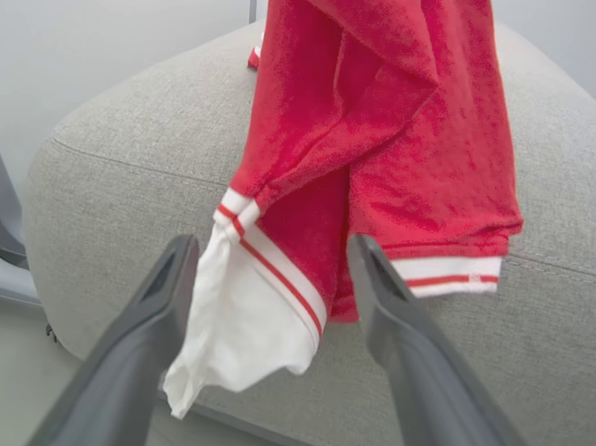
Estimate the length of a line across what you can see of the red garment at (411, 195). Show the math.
True size ≈ 13.0 cm
Opposite edges: (243, 157), (521, 220)
Size in pixels = sqrt((521 - 243)^2 + (220 - 157)^2) = 285 px
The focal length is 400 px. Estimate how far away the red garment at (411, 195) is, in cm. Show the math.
Distance from the camera = focal length * true size / size in pixels = 400 * 13.0 / 285 = 18.2 cm
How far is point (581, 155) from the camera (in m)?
0.279
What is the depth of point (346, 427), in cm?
30.1
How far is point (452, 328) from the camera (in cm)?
23.1
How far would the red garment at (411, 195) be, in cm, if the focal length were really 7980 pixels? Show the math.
Distance from the camera = focal length * true size / size in pixels = 7980 * 13.0 / 285 = 364.0 cm
